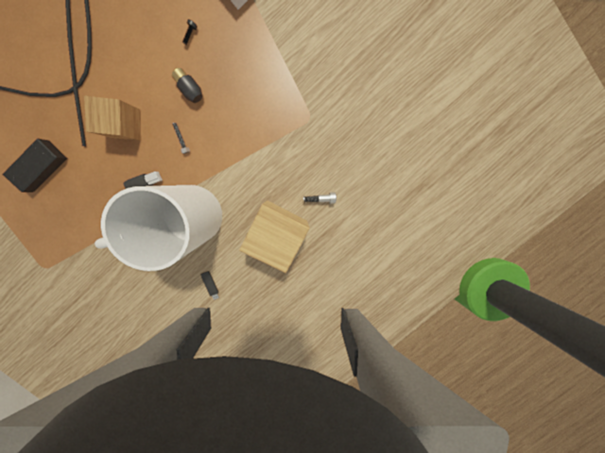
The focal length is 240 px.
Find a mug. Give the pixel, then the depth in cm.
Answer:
(158,224), 30.6 cm

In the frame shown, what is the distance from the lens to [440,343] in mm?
1260

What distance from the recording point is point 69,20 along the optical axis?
27.9 cm

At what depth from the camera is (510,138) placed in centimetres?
32.3

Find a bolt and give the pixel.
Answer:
(321, 198)

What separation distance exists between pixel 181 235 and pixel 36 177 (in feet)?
0.582

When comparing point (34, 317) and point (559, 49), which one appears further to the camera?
point (34, 317)

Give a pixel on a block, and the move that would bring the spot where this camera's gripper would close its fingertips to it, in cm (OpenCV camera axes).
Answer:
(275, 236), offset (-1.9, -2.9, 16.8)

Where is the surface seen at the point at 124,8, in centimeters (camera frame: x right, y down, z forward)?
(-20.5, -25.1, 28.2)

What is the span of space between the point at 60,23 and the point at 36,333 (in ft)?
1.331

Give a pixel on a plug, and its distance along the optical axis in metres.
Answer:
(210,284), 0.339 metres

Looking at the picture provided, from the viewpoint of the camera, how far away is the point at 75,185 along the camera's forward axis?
1.032 ft

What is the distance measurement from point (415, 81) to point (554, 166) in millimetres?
225

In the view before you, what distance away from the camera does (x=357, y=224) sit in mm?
337

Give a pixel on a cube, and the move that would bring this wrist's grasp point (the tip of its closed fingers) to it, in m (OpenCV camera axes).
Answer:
[112, 118], offset (-0.196, -0.159, 0.161)

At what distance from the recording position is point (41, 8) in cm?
27.9

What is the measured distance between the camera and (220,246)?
0.336 metres

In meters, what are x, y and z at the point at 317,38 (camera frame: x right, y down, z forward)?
(0.018, -0.227, 0.294)

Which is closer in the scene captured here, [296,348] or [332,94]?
[332,94]

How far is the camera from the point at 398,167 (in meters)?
0.325

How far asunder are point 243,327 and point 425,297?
27.2cm
